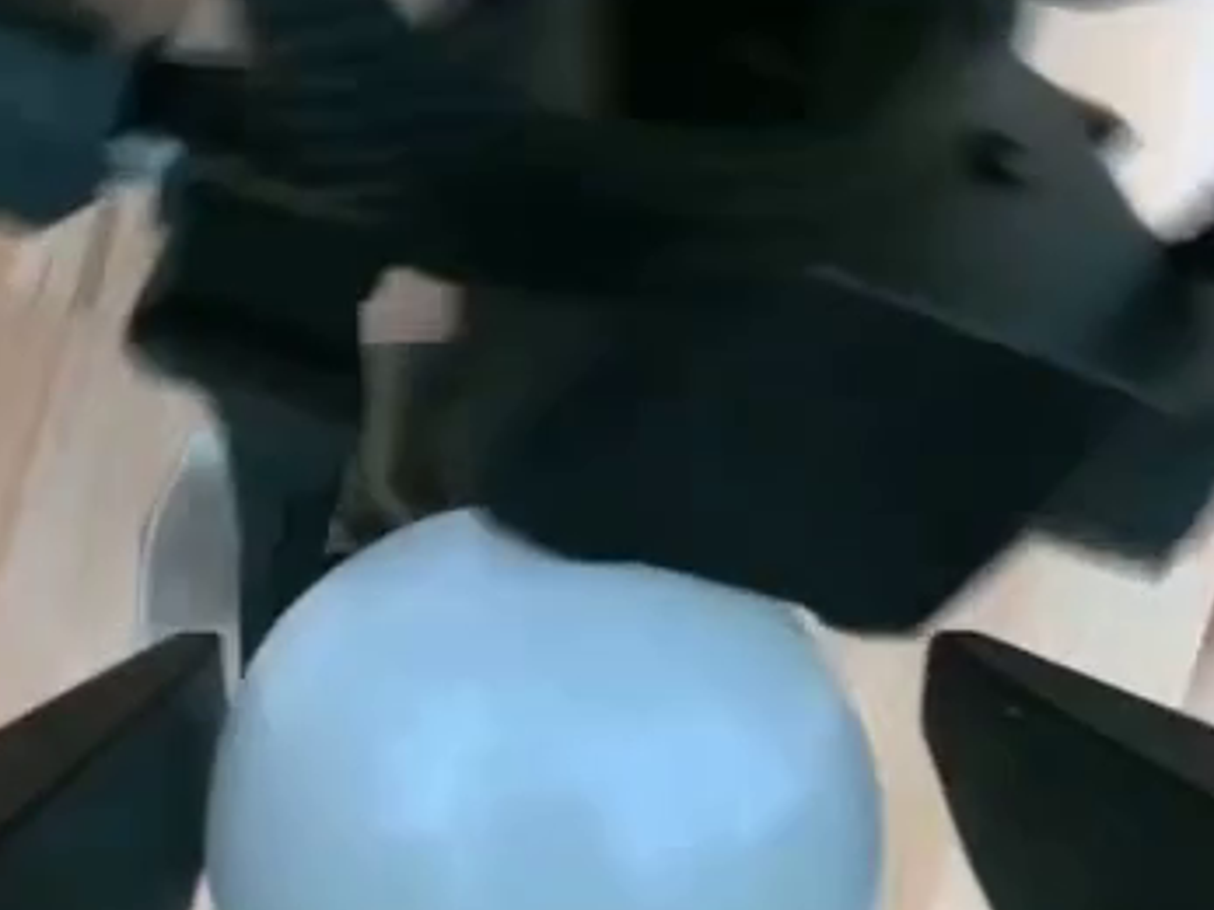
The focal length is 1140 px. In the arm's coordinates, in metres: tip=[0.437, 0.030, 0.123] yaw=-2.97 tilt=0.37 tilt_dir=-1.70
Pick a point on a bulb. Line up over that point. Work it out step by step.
Bulb: pixel (551, 796)
Where the gripper would land: (590, 669)
Offset right in the picture ~ -0.008 m
Offset up in the picture ~ -0.006 m
Picture right, in the arm's axes = (cos(yaw), sin(yaw)) = (cos(-2.97), sin(-2.97)) = (-0.985, -0.171)
Picture up, in the arm's axes = (-sin(yaw), cos(yaw)) = (0.171, -0.985)
Move = offset right * picture right + offset up * picture up = -0.008 * (-0.985, -0.171) + (-0.006) * (0.171, -0.985) = (0.007, 0.007) m
New position = tip + move = (0.437, 0.030) + (0.007, 0.007) = (0.444, 0.037) m
Distance to move = sqrt(0.007**2 + 0.007**2) = 0.010 m
Lined up before the move (within 0.02 m)? 0.010 < 0.02, so yes
